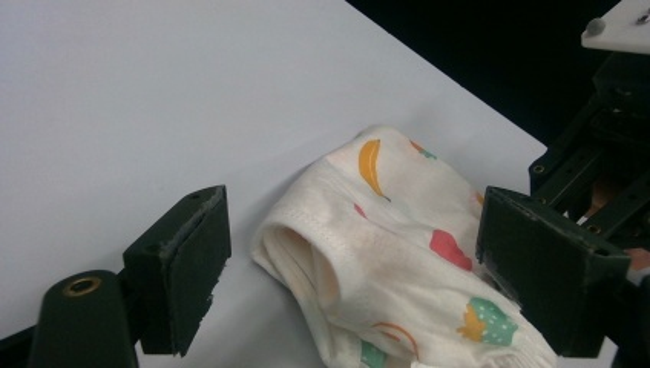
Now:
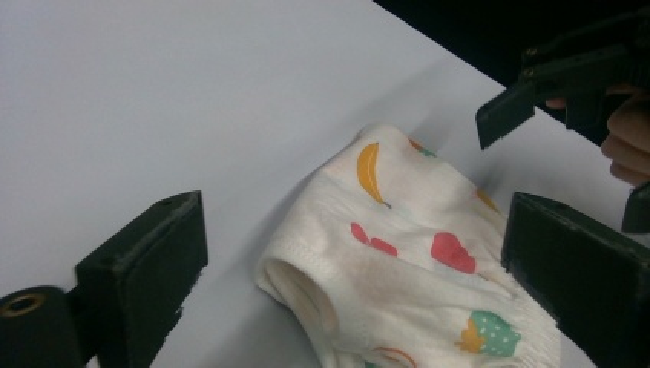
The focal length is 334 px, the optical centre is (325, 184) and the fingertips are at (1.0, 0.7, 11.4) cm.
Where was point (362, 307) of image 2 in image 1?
[365, 279]
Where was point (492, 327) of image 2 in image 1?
[490, 316]
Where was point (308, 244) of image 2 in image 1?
[312, 214]
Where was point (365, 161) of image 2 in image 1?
[367, 155]
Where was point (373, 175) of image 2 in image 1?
[374, 169]
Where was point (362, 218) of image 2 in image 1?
[364, 204]
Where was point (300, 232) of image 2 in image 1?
[304, 202]
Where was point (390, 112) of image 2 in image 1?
[390, 117]
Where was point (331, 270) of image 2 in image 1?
[335, 240]
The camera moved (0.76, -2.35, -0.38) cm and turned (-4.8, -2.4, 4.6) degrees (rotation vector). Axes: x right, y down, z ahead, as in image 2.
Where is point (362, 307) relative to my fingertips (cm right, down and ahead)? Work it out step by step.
Match in image 1: (365, 279)
Lens distortion: small
With the camera's turn undone = (365, 279) rotated by (4.8, 2.4, -4.6) degrees = (385, 246)
Disparity in y = 246 - 307 = -61 px
Pixels from centre = 246 - 184 = 62 px
Depth = (focal length × move down - pixels from centre × move ahead) / disparity = (334 × (-2.35) - 62 × (-0.38)) / (-61) = (-784.9 - (-23.56)) / (-61) = -761.34 / (-61) = 12.5 cm
Right of the camera = (x - centre x) × depth / focal length = (362 - 325) × 12.5 / 334 = 1.4 cm
Down from the camera = (y - centre y) × depth / focal length = (307 - 184) × 12.5 / 334 = 4.6 cm
From the fingertips = (right, down, depth) - fingertips = (1.4, 4.6, 12.5) - (1.0, 0.7, 11.4) = (0.4, 3.9, 1.1) cm
Would the fingertips close on that exact spot? no
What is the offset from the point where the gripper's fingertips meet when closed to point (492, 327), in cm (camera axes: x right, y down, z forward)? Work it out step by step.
Match in image 1: (490, 316)
Lens distortion: small
With the camera's turn undone = (490, 316) rotated by (4.8, 2.4, -4.6) degrees = (512, 273)
Disparity in y = 273 - 327 = -54 px
Pixels from centre = 273 - 184 = 89 px
Depth = (focal length × move down - pixels from centre × move ahead) / disparity = (334 × (-2.35) - 89 × (-0.38)) / (-54) = (-784.9 - (-33.82)) / (-54) = -751.08 / (-54) = 13.9 cm
Right of the camera ≈ 7.1 cm
Down from the camera ≈ 6.0 cm
From the fingertips = (right, down, depth) - fingertips = (7.1, 6.0, 13.9) - (1.0, 0.7, 11.4) = (6.1, 5.3, 2.5) cm
Would the fingertips close on that exact spot? no
